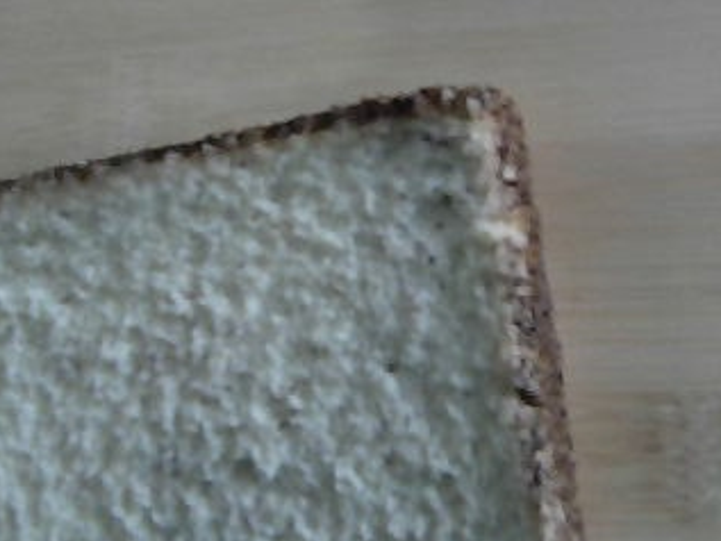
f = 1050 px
Prompt: Distance of the point at (485, 53) from the lens (centimeters)? Format: JSON
Response: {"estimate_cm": 16.5}

Prompt: Can you measure the point at (105, 214) to the point at (515, 144) (centimeters)? Format: JSON
Response: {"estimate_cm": 5.9}

Prompt: I'm trying to tell which is farther from the camera, the point at (137, 28) or the point at (703, 39). Format: JSON
Response: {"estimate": "point at (137, 28)"}

Prompt: Give me the depth of the point at (515, 144). Measure in centimeters. Format: JSON
Response: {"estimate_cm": 14.6}

Prompt: Tell me the distance from the viewpoint to the point at (183, 264). Measure in centimeters. Format: JSON
Response: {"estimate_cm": 15.0}

Prompt: Next, the distance between the point at (485, 53) and the point at (137, 28). Measure in centimeters. Format: JSON
Response: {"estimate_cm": 6.2}

Prompt: The point at (105, 214): less than 26 cm from camera? Format: JSON
Response: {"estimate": true}

